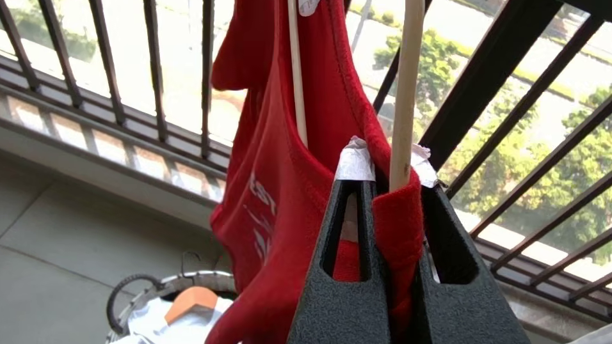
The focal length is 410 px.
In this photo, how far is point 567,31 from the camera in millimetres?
542

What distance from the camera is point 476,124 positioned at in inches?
27.33

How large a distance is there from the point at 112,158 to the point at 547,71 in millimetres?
896

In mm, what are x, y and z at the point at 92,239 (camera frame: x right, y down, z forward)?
(-524, 168, 1103)

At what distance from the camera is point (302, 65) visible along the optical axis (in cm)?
16.7

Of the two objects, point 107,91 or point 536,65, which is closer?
point 536,65

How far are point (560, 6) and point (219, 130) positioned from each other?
2.251 feet

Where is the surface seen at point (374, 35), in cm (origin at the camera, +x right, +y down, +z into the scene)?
(10.8, -21.4, 65.3)

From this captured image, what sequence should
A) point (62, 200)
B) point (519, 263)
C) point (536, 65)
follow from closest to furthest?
point (536, 65) → point (519, 263) → point (62, 200)

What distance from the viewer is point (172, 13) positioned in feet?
2.53

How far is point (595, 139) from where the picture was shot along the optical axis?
2.095 ft

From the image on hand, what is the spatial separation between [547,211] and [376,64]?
43.3 cm

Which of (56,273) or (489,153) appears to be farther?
(56,273)

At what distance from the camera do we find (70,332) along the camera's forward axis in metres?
1.00

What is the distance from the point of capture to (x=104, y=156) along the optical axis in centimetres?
99.8

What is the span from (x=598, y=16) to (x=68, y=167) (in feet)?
3.66

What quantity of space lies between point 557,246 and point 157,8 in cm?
88.5

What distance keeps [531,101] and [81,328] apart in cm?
103.8

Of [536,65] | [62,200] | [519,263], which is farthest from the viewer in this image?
[62,200]

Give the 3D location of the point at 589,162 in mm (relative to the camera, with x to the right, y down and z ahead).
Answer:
(479, -17, 668)

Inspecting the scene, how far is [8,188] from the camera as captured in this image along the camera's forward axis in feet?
3.74

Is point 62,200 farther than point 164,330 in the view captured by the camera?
Yes

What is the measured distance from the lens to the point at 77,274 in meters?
1.06
